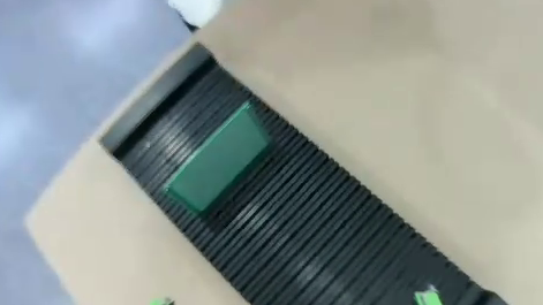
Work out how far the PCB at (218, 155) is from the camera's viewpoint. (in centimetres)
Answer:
42.9 centimetres
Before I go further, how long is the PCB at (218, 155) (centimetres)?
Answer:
11.9 centimetres
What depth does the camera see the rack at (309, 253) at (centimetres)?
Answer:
43.2 centimetres
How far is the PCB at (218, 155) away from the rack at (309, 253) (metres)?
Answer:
0.139 metres
